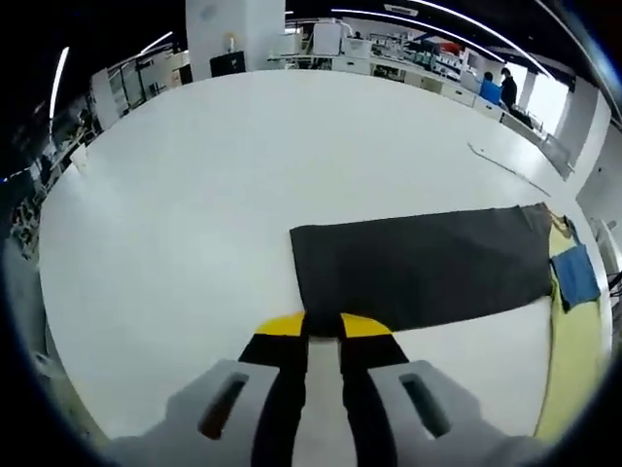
Is the grey sleeve at (x=418, y=268) set back farther from the camera than the point at (x=342, y=202)? Reply YES or NO.
NO
Is the point at (x=238, y=206) set back farther from the camera than the point at (x=488, y=156)? Reply YES or NO.
NO
Is the point at (x=278, y=294) set back farther from the camera than the point at (x=229, y=186)? Reply YES or NO.
NO
